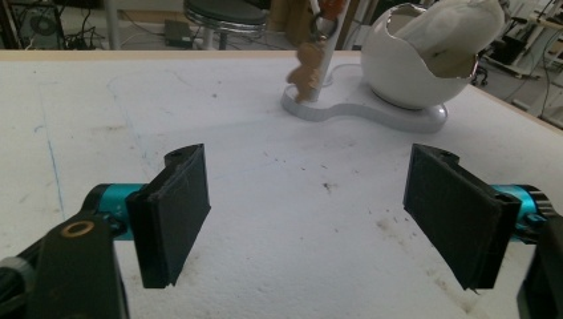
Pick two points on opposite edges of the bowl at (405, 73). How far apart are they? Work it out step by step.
Actual span ≈ 12.5 cm
Edge pixels: (372, 27), (452, 97)
Span in the image = √((452 − 372)² + (97 − 27)²) = 106 px
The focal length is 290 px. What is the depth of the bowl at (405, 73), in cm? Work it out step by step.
Distance = focal length × actual span / span in the image = 290 × 12.5 / 106 = 34.2 cm
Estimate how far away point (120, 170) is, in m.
0.198
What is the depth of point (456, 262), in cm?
8.0
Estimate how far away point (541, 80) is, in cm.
325.0
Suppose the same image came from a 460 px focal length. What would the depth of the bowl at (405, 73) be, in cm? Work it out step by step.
Distance = focal length × actual span / span in the image = 460 × 12.5 / 106 = 54.2 cm
